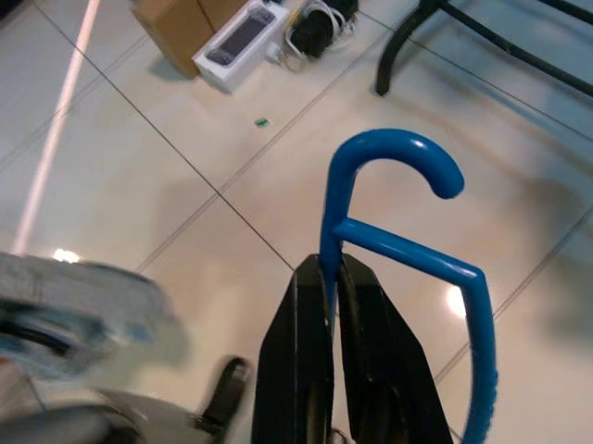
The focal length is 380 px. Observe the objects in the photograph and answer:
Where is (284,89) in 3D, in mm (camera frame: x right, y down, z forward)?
(-28, -328, 948)

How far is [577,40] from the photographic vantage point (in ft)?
2.716

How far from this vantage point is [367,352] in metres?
0.070

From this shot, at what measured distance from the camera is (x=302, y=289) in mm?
85

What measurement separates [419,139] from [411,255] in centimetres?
2.7

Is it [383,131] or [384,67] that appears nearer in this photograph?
[383,131]

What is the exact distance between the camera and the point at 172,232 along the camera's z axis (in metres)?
0.869

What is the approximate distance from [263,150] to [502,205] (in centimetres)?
53.9

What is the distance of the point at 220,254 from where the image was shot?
834 mm

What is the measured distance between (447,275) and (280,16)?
3.409 ft

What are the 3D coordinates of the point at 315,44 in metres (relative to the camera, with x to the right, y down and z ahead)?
(0.049, -0.429, 0.919)

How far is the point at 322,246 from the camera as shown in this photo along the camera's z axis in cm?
9.7

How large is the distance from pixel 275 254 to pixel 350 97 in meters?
0.420

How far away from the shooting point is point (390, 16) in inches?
38.13

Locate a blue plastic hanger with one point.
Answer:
(406, 248)

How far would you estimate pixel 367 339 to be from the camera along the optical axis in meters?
0.073

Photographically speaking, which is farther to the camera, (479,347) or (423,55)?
(423,55)
